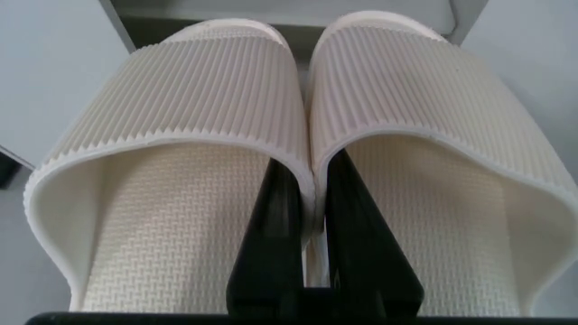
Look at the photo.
Tell me the depth offset from the surface at 491,23 to the surface at 46,302. Use cm. No need to be exact. Number only.
Answer: 9
Tell me the depth offset from the surface at 539,46 to the surface at 46,291. Use cm. No need to be exact. Number only.
Answer: 8
Can you measure the surface at 46,291 to the surface at 46,302 (cm)? No need to be exact. Number only.
Answer: 2
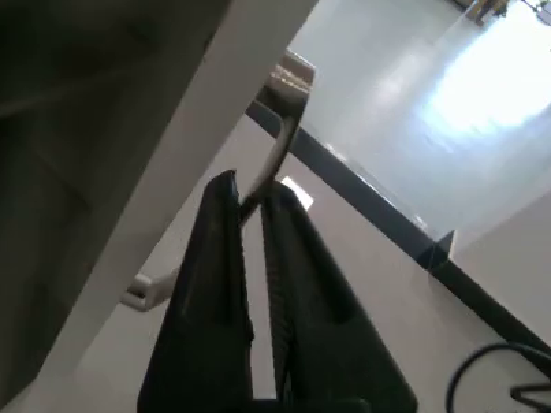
Can you measure the surface at 531,264 to the surface at 488,302 (cm)? No need to be exact. Number only.
Answer: 18
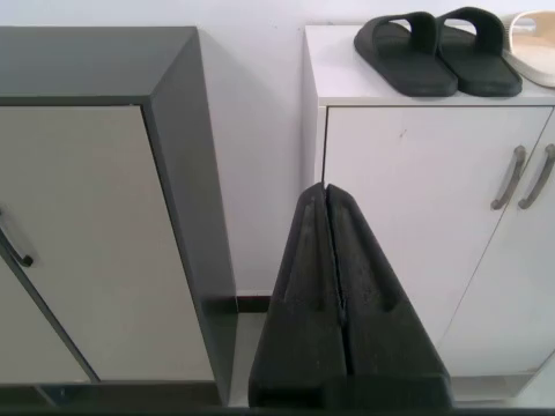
Can you measure the cabinet located at 481,220 to the surface at 232,320 (cm)? No need to be exact. Number only.
Answer: 60
